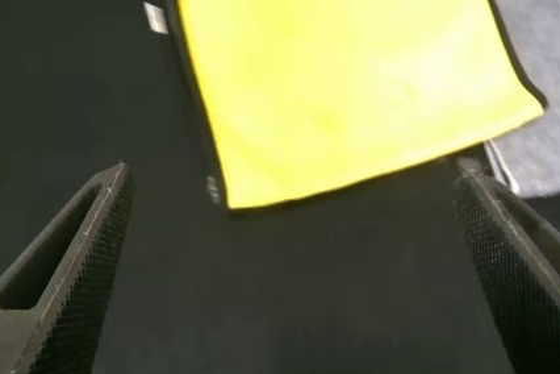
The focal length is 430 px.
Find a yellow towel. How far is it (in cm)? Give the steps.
Position in the image: (349, 82)
Edge pixels: (203, 103), (497, 27)
Apparent size = sqrt((497 - 203)^2 + (103 - 27)^2) = 304 px
Actual size ≈ 28.6 cm
Distance = focal length * actual size / apparent size = 430 * 28.6 / 304 = 40.5 cm
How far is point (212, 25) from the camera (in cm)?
38.5
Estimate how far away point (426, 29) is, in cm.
39.5
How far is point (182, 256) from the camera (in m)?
0.365
